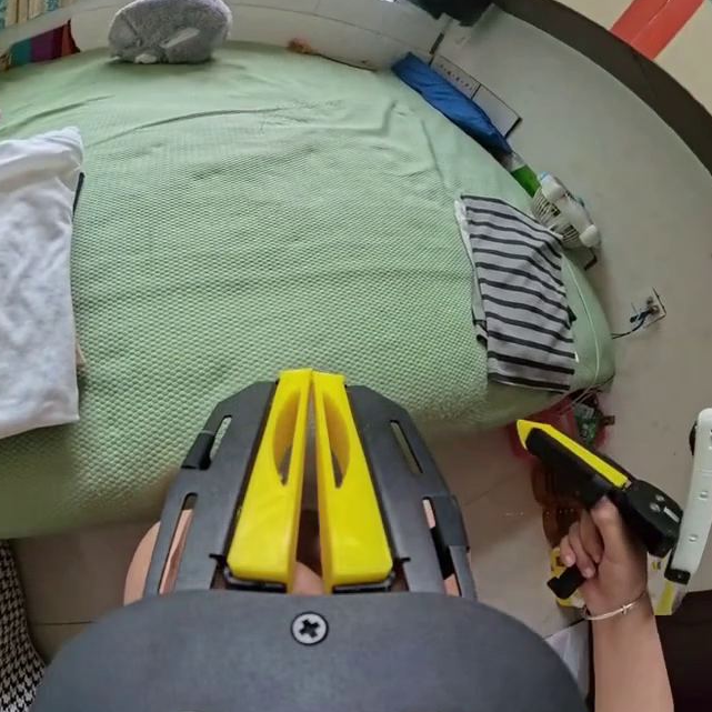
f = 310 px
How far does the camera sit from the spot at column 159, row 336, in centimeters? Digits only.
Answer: 37.3
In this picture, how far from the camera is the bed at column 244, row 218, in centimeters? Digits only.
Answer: 51.1
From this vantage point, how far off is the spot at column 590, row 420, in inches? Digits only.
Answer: 41.9
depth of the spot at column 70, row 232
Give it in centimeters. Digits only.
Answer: 28.0
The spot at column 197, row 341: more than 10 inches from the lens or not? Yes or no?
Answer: yes
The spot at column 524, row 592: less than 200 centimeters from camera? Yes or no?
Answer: yes
